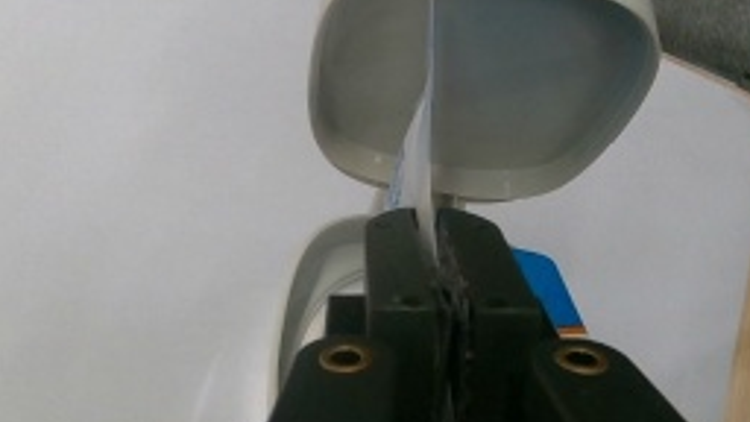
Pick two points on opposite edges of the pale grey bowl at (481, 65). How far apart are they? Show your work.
Real size ~ 7.4 cm
Edge pixels: (314, 35), (646, 92)
Size in the image = sqrt((646 - 314)**2 + (92 - 35)**2) = 337 px
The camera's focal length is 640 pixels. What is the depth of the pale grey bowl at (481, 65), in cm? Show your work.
Distance = focal length * real size / size in the image = 640 * 7.4 / 337 = 14.1 cm
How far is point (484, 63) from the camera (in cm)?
14.4
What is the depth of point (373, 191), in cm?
30.1
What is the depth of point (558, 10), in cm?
12.8
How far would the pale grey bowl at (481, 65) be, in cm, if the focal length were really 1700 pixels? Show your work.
Distance = focal length * real size / size in the image = 1700 * 7.4 / 337 = 37.3 cm
